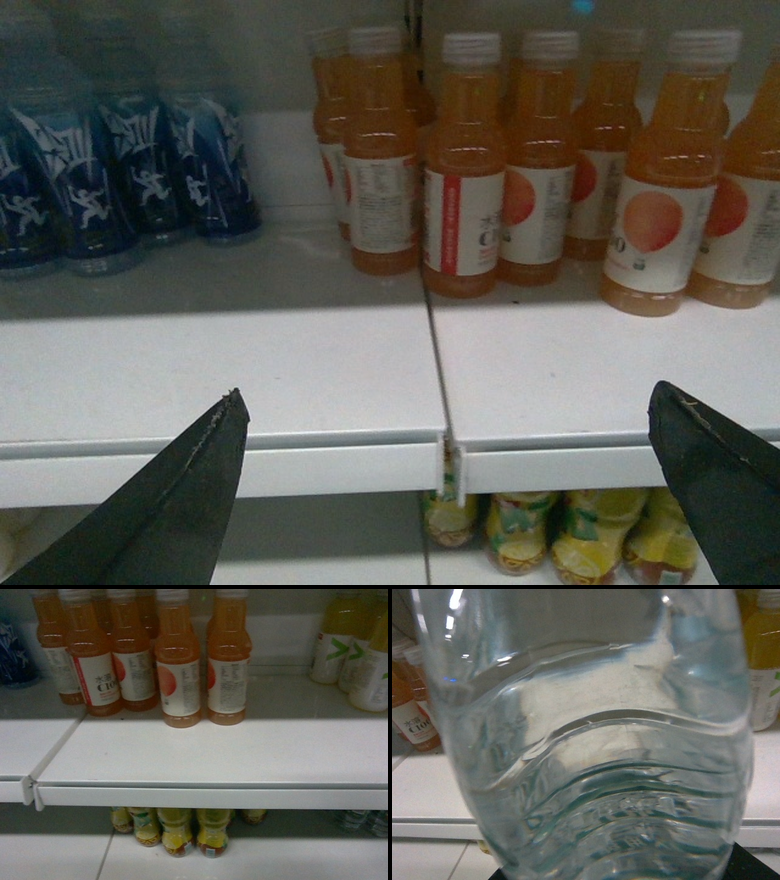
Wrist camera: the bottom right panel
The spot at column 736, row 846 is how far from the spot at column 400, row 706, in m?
0.516 metres.

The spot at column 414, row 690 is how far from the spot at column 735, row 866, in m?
0.498 metres.

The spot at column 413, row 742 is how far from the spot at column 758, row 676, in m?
0.557 metres.

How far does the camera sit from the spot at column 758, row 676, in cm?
26.2 centimetres.

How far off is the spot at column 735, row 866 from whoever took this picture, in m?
0.060 metres.

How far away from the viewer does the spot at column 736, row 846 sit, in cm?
6.9 centimetres.

